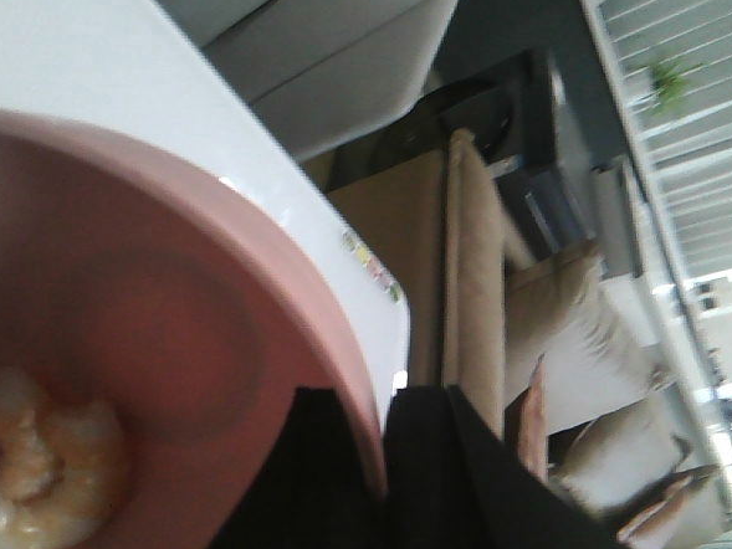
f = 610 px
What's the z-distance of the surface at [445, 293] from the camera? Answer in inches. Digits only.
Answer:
52
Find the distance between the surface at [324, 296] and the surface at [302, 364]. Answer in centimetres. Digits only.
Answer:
4
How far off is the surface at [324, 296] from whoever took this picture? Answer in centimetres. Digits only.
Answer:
11
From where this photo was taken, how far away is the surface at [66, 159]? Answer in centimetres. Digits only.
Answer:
12
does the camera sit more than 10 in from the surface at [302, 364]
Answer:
no
